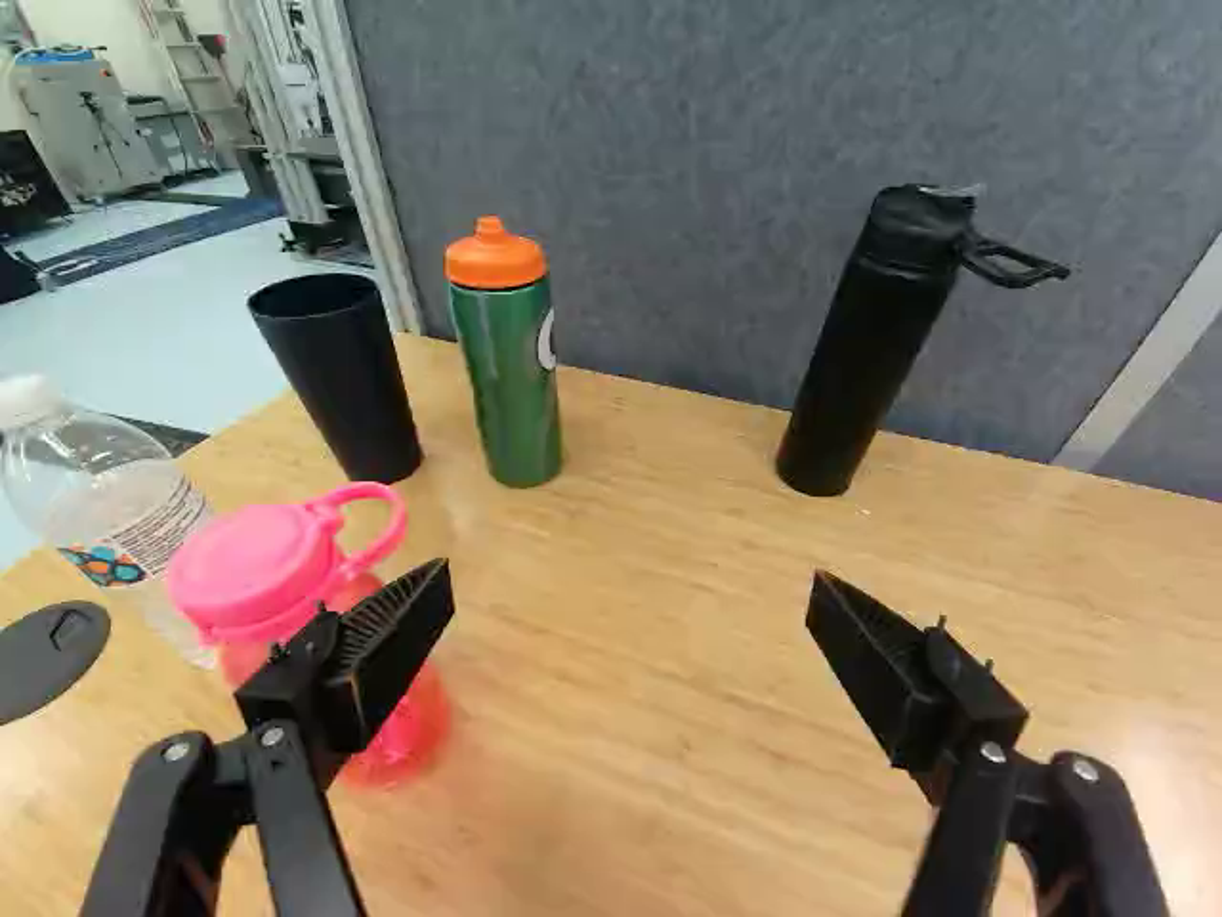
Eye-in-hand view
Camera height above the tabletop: 308 mm
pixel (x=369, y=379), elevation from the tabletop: 110 mm
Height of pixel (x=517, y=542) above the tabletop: 0 mm
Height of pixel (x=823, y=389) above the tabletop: 108 mm
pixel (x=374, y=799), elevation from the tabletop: 0 mm
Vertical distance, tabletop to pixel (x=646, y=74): 298 mm
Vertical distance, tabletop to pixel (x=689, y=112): 272 mm
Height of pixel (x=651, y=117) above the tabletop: 266 mm
